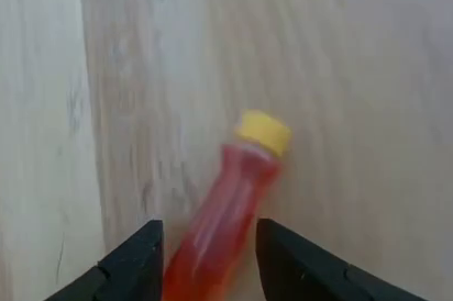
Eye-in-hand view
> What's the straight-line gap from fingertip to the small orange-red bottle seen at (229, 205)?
0.4 inches
